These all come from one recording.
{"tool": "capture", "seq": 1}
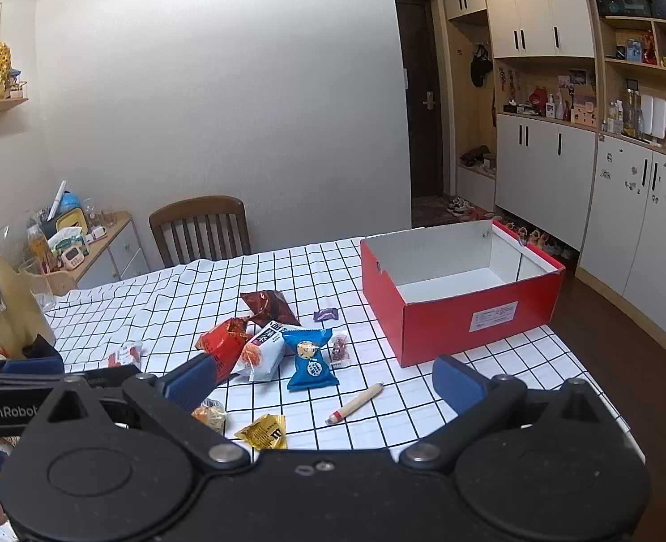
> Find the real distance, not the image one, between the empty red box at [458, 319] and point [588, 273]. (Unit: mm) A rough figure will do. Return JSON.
{"result_mm": 1873}
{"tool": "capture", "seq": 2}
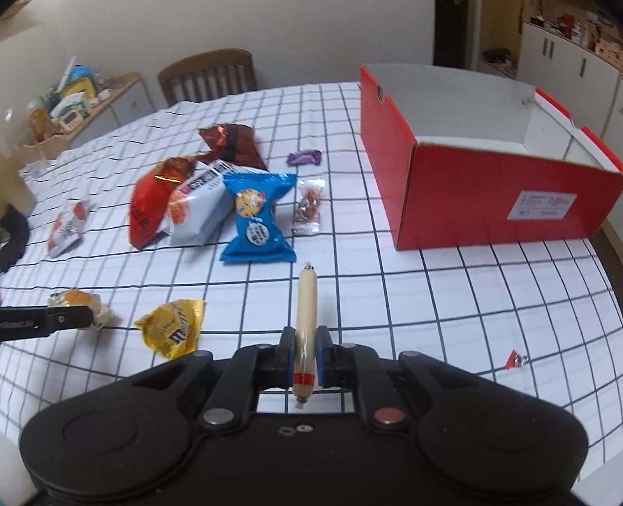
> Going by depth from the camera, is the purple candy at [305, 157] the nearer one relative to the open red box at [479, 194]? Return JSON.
{"result": false}
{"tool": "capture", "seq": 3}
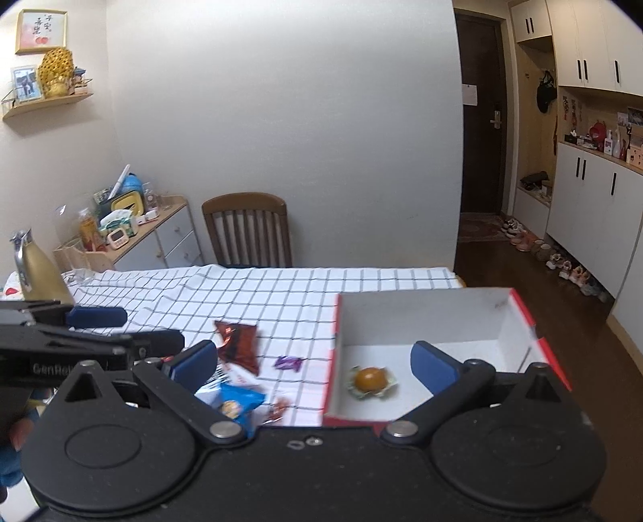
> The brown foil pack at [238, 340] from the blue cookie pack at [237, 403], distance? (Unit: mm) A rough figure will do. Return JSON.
{"result_mm": 122}
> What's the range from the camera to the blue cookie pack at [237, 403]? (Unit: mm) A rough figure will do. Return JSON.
{"result_mm": 331}
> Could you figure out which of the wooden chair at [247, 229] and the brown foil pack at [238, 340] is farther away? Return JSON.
{"result": "wooden chair"}
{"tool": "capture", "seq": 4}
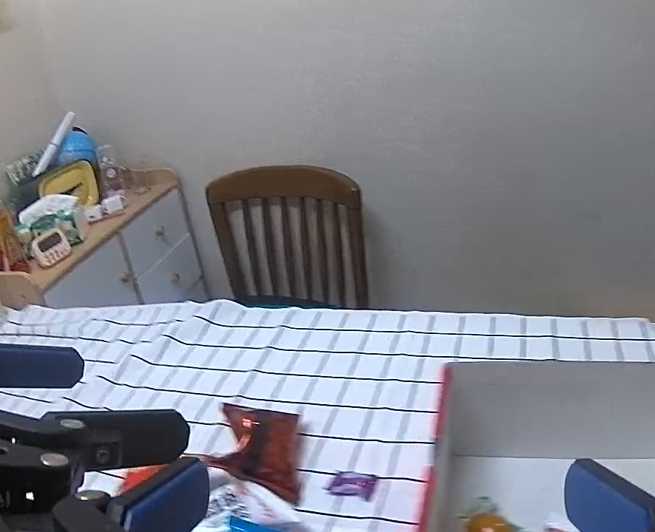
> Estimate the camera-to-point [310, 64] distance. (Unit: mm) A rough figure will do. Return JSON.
{"result_mm": 1190}
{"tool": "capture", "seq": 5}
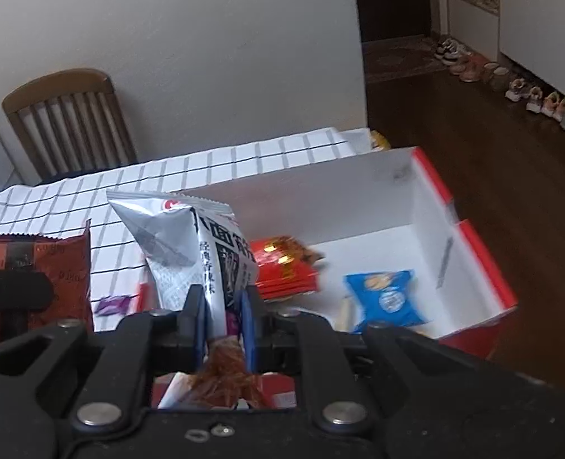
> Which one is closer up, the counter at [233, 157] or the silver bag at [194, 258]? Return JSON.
{"result": "silver bag"}
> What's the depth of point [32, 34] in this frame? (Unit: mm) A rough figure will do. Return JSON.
{"result_mm": 963}
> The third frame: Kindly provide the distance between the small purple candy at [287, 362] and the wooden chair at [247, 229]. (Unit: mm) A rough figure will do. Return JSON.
{"result_mm": 956}
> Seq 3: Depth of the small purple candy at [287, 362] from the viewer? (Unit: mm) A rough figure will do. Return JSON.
{"result_mm": 437}
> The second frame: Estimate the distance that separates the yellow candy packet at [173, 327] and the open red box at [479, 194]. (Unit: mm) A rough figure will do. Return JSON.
{"result_mm": 241}
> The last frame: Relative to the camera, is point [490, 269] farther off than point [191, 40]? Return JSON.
{"result": false}
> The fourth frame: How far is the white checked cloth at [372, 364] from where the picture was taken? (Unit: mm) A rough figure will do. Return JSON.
{"result_mm": 595}
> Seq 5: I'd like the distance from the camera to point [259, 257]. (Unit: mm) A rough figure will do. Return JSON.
{"result_mm": 363}
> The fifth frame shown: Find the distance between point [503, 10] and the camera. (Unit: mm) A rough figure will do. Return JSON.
{"result_mm": 1827}
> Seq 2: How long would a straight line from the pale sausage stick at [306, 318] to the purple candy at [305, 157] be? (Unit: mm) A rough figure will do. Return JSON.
{"result_mm": 237}
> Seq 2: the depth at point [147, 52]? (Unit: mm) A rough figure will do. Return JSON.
{"result_mm": 807}
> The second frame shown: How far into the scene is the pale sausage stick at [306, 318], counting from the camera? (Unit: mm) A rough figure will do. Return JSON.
{"result_mm": 138}
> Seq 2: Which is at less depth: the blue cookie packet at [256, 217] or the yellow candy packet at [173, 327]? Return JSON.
{"result": "yellow candy packet"}
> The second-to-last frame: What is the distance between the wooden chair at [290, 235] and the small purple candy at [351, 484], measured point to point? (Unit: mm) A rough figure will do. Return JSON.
{"result_mm": 962}
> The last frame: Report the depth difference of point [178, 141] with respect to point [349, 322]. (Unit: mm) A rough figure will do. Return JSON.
{"result_mm": 930}
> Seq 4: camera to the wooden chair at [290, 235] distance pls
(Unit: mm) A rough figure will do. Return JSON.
{"result_mm": 1356}
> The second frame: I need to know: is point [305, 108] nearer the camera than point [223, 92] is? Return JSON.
{"result": true}
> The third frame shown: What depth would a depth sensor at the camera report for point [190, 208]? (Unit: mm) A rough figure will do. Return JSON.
{"result_mm": 1301}
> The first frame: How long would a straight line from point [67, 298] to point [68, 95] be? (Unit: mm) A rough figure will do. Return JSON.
{"result_mm": 916}
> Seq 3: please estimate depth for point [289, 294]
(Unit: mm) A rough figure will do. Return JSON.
{"result_mm": 603}
